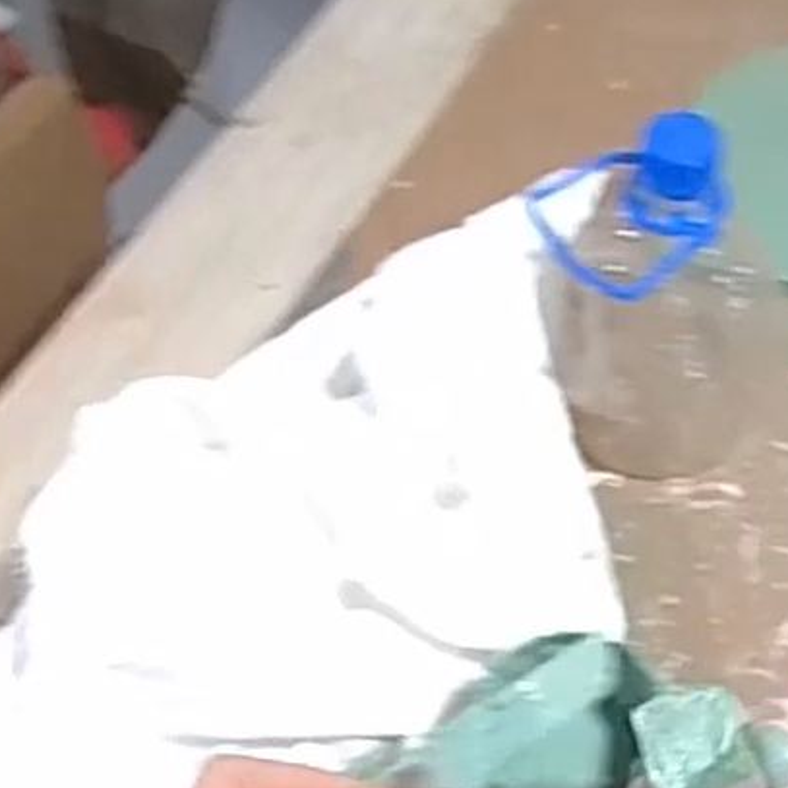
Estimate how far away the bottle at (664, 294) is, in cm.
54.1
